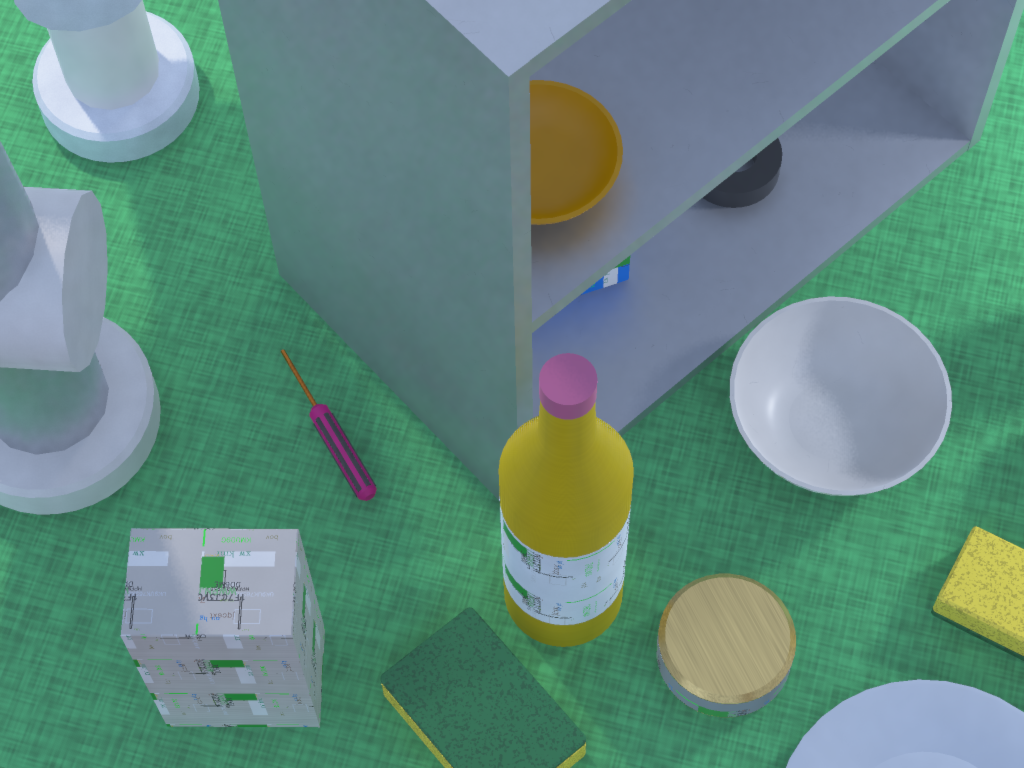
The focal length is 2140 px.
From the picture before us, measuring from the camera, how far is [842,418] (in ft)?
4.65

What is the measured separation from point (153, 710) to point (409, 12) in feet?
1.78

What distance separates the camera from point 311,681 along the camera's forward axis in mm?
1281

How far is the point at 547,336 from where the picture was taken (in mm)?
1438

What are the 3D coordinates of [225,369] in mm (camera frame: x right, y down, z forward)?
(-193, -10, 1444)

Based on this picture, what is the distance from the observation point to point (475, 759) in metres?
1.29

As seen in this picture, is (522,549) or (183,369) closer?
(522,549)

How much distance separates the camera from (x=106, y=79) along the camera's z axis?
1465 millimetres

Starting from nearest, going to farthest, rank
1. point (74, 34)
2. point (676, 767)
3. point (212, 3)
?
point (676, 767) → point (74, 34) → point (212, 3)

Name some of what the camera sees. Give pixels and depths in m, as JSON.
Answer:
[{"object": "bottle", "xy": [565, 511], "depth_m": 1.175}, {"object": "box", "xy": [225, 626], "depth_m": 1.186}]

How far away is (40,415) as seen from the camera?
52.43 inches

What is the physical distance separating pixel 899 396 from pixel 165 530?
1.648 ft

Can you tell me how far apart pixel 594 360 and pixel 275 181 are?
249 millimetres

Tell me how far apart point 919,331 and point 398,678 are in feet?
1.34

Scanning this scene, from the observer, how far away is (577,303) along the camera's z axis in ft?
4.75

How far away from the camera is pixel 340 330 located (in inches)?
56.78

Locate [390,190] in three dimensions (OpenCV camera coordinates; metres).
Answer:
(-0.066, -0.106, 1.171)

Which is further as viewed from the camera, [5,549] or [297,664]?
[5,549]
